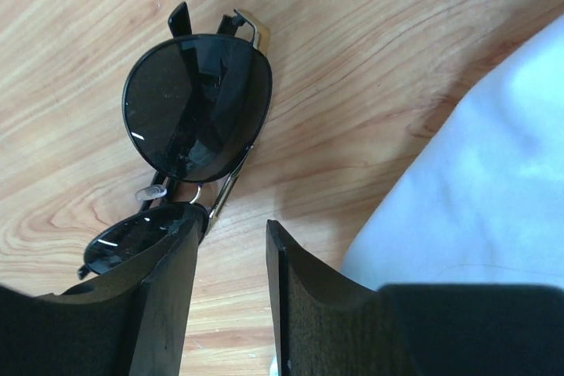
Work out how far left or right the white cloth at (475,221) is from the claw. right by 74 millimeters
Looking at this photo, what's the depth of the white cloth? 98 millimeters
